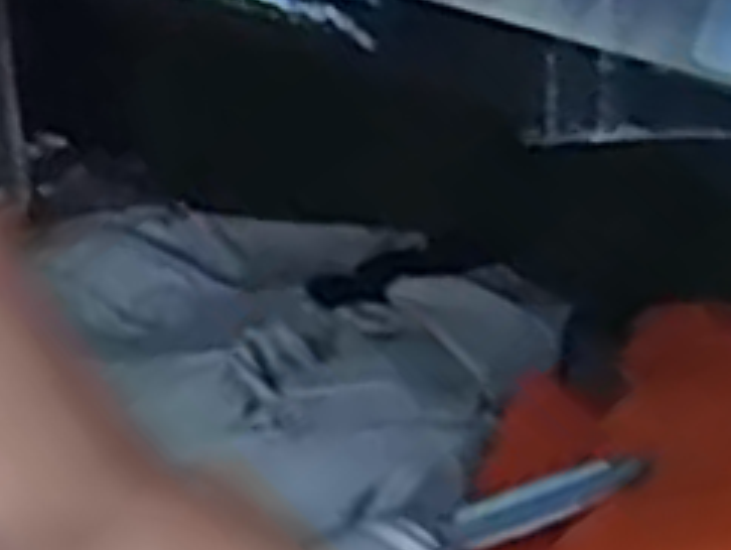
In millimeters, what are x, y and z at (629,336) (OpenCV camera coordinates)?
(153, 35, 1080)

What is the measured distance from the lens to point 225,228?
47.11 inches

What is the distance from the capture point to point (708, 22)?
1.848 ft

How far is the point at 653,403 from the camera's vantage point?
1002 mm

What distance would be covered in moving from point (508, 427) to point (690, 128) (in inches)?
20.65

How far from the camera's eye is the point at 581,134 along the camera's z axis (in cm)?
52.8

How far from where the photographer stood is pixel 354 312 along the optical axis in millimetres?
1101

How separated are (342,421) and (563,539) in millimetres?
146

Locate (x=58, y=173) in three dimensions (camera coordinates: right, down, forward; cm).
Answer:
(-20.0, -6.6, 120.3)

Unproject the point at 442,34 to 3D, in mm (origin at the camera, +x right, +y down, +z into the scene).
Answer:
(24, -76, 582)

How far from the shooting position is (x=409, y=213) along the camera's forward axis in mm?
1199

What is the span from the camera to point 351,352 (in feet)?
3.518

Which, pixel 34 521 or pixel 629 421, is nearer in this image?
pixel 34 521

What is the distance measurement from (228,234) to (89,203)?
9.3cm

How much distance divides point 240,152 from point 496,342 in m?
0.246

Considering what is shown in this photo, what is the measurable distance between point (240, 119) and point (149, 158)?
9.5cm

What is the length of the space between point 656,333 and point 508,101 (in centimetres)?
47.5

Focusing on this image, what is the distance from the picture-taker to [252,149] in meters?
1.226

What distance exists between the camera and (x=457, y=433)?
1.027m
